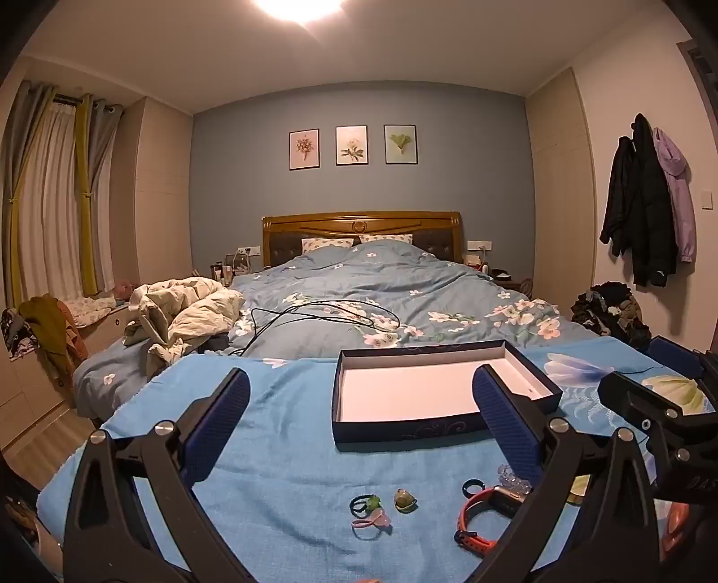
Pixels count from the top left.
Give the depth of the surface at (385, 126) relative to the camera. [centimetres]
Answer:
About 224.0 centimetres from the camera.
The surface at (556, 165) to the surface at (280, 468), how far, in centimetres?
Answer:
273.2 centimetres
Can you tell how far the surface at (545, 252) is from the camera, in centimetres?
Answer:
218.3 centimetres from the camera.
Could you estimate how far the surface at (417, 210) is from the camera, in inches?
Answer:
I'd estimate 94.6 inches.
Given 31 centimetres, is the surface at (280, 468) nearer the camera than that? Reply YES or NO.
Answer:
YES
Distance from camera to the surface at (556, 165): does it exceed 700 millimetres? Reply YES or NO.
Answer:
YES
